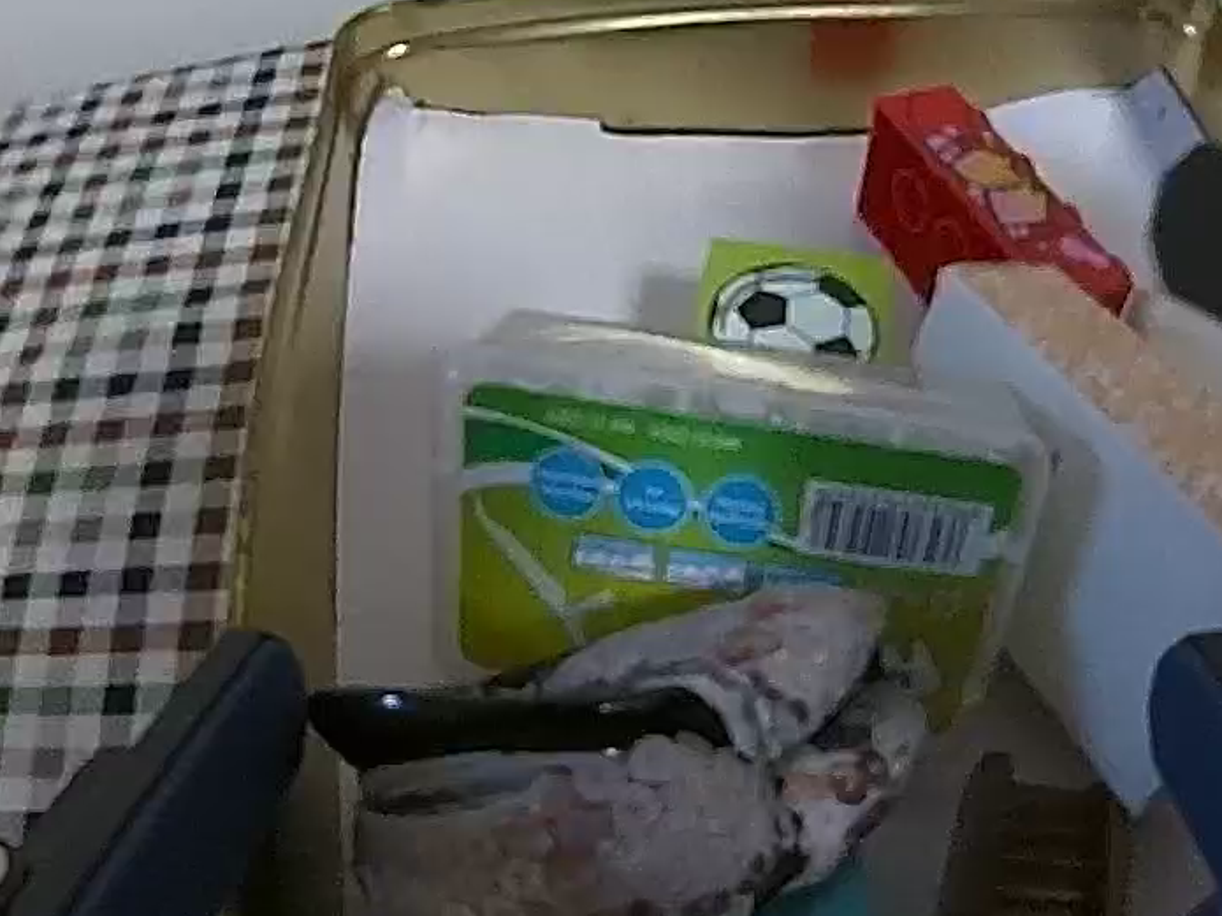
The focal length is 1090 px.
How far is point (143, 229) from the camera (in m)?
0.23
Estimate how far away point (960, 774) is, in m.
0.16
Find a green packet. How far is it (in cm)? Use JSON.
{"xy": [632, 477], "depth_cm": 12.8}
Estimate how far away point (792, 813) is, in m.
0.11
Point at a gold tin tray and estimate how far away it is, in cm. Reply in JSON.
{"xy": [700, 48], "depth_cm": 23.1}
